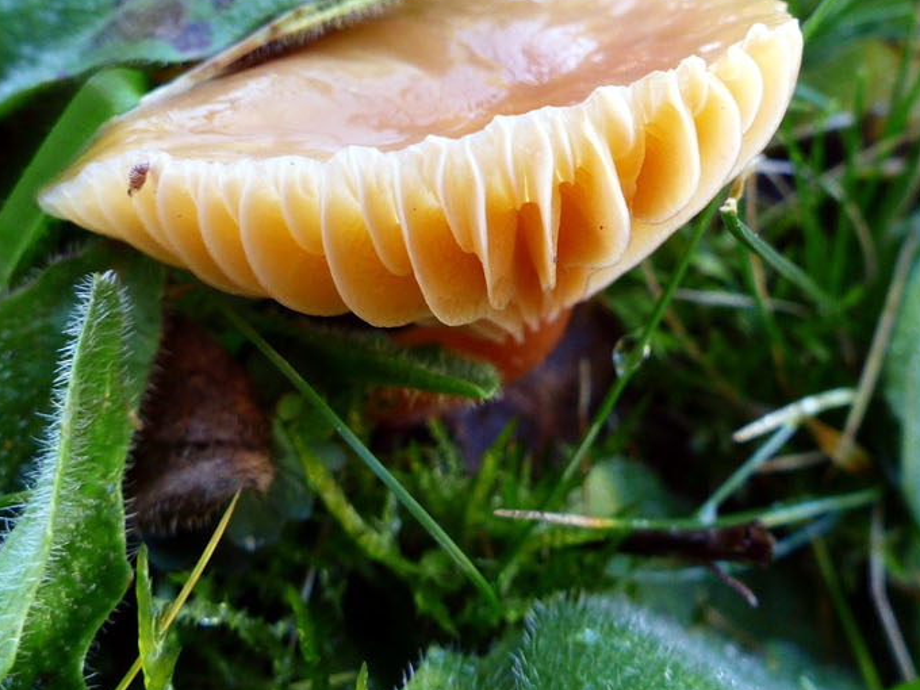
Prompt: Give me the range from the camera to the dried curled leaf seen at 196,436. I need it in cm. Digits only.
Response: 8.4

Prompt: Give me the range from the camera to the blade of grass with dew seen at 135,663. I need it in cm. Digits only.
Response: 7.5

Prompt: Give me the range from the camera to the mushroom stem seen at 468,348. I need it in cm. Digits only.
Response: 9.0

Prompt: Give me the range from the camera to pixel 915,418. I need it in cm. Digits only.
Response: 10.3

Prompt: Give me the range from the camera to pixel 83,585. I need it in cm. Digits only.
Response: 7.5

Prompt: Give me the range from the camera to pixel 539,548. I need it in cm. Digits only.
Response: 9.1

